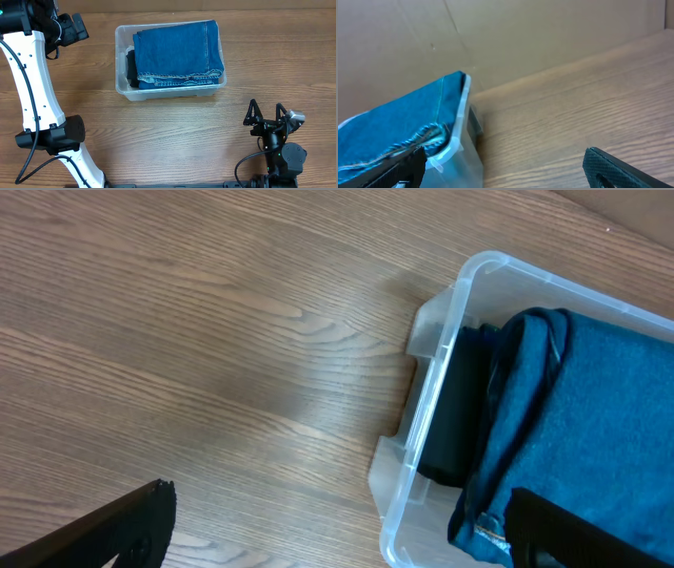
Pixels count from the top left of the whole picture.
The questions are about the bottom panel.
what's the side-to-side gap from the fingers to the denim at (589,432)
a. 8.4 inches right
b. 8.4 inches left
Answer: a
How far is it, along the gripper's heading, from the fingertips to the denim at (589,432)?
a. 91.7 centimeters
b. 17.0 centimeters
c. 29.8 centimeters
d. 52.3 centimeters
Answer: b
